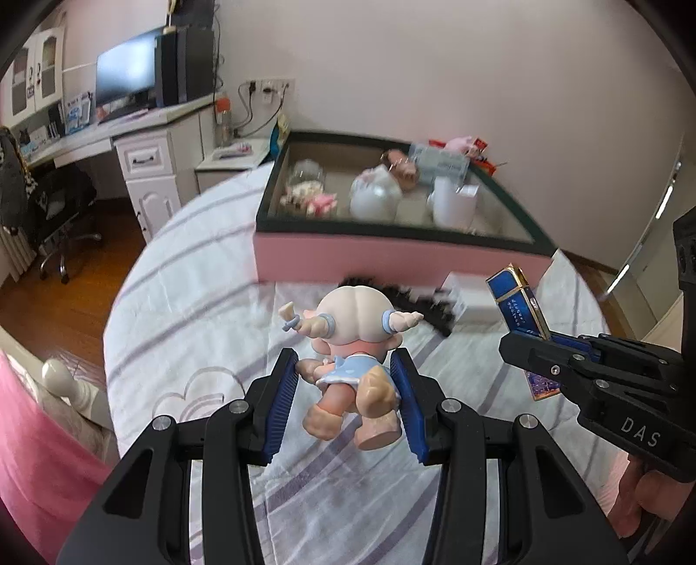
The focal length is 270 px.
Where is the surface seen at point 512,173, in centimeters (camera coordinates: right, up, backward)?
(106.9, 70.4, -131.5)

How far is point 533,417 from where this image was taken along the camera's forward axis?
62mm

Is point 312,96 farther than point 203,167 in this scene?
Yes

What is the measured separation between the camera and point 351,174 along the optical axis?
0.353m

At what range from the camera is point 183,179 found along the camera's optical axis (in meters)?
0.909

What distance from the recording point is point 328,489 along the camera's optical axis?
0.359 ft

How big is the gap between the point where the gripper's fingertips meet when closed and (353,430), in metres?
0.047

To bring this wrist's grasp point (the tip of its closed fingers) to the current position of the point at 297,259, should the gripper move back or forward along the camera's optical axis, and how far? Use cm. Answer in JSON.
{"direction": "forward", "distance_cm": 6.2}

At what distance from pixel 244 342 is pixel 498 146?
1.664 meters

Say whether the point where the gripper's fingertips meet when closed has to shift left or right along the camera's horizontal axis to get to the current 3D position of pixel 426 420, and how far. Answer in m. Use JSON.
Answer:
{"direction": "right", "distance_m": 0.026}

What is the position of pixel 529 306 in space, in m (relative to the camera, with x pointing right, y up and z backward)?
(0.103, -0.011, -0.120)

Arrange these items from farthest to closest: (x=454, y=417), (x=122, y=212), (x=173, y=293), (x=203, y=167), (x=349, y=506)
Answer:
(x=122, y=212) > (x=203, y=167) > (x=173, y=293) > (x=349, y=506) > (x=454, y=417)

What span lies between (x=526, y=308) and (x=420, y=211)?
212 millimetres

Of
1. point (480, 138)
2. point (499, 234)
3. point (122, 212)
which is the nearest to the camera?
point (499, 234)

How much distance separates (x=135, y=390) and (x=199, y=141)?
47.24 inches

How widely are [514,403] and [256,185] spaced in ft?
1.159

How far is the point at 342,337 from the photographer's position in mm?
108

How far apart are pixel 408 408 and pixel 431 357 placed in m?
0.098

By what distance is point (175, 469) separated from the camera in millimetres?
51

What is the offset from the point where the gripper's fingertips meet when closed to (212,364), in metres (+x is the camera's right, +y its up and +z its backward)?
(-0.080, -0.014, -0.018)

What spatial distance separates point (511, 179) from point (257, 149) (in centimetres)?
149.2

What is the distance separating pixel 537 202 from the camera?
142.8 cm

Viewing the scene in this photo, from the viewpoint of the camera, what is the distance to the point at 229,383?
0.143m

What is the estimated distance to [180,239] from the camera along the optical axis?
22.4 cm

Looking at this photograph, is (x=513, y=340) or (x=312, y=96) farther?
(x=312, y=96)

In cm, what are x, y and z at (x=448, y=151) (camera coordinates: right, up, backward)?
(15.5, 19.6, -33.1)

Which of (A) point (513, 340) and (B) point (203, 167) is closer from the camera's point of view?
(A) point (513, 340)
